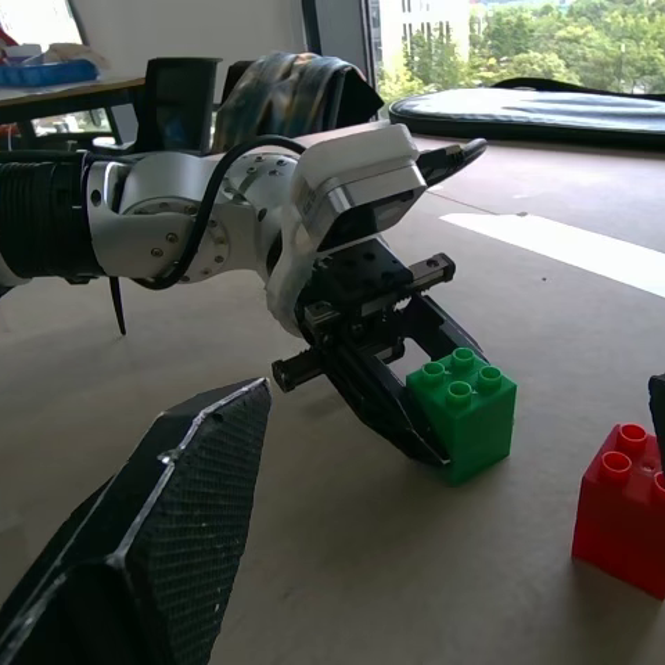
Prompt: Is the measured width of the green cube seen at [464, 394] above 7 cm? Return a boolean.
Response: False

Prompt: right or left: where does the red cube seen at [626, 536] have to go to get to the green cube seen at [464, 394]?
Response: Left.

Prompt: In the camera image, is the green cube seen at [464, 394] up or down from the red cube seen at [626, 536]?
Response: Up.

